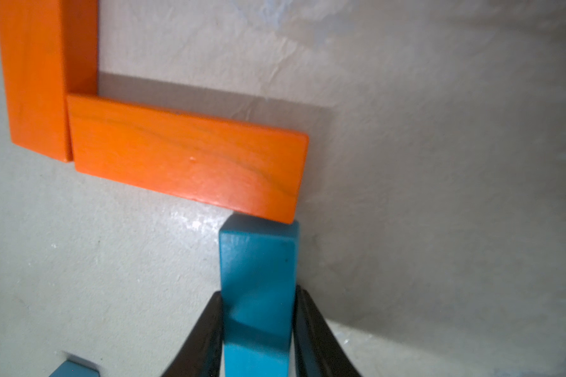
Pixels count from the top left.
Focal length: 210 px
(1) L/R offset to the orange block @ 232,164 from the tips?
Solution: The left/right displacement of the orange block @ 232,164 relative to the tool tip is 10 mm to the left.
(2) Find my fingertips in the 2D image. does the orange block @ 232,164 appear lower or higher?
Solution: The orange block @ 232,164 is higher in the 2D image.
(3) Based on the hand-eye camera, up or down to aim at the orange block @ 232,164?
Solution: In image space, the end effector points at the orange block @ 232,164 after moving up.
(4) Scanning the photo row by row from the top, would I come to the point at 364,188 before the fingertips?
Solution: Yes.
